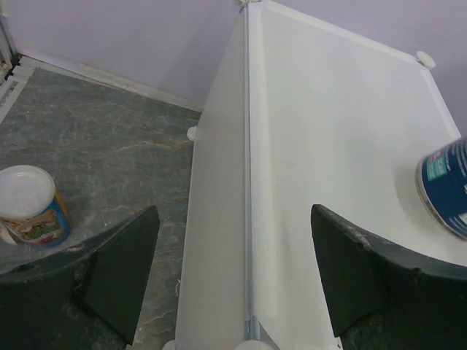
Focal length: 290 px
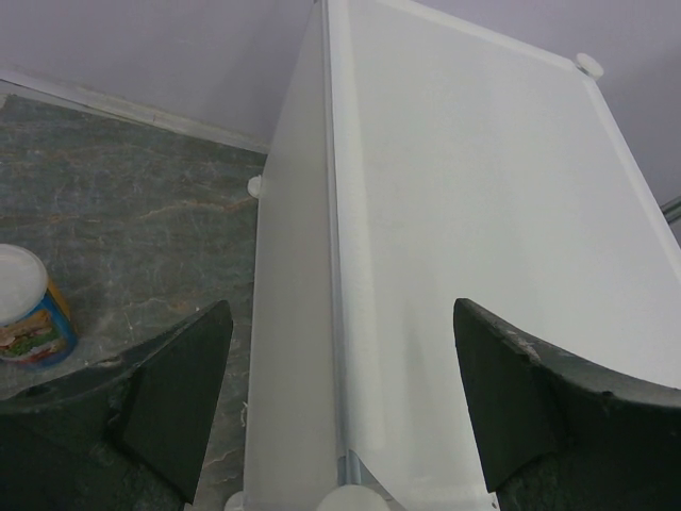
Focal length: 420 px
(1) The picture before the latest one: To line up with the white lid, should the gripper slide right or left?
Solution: Left.
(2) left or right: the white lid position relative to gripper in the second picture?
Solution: Left.
